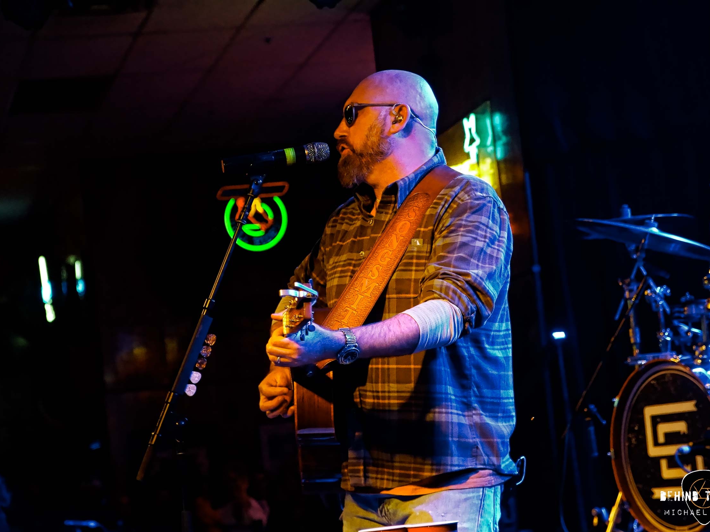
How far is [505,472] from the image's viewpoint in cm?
218

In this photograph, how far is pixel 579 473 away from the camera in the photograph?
488 cm

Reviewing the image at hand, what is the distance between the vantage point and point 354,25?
731 cm

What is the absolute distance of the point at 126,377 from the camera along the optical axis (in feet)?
34.7

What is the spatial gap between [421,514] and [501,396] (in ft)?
1.25

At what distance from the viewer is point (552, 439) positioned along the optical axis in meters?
4.92

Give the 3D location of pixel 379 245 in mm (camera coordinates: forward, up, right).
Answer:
(2378, 58, 69)

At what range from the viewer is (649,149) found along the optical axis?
4963mm

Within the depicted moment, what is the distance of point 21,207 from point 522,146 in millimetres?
10844

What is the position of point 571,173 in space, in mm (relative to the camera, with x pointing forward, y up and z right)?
(5056, 563, 1314)

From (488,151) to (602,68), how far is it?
34.3 inches

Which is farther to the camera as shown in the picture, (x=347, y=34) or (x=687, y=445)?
(x=347, y=34)

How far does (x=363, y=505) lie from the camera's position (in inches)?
90.3

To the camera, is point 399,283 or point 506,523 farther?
point 506,523

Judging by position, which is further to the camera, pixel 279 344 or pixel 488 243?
pixel 488 243

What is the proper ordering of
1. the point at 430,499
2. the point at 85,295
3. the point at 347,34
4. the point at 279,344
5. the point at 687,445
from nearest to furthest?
1. the point at 279,344
2. the point at 430,499
3. the point at 687,445
4. the point at 347,34
5. the point at 85,295

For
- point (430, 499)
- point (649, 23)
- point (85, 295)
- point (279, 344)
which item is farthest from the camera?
point (85, 295)

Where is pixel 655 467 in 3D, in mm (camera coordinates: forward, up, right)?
(4261, -1031, 1540)

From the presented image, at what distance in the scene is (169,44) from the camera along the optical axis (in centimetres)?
743

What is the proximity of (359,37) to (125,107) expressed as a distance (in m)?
2.99

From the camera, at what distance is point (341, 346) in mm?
1857

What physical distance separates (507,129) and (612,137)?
0.62m

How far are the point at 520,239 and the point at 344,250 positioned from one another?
2.77 meters
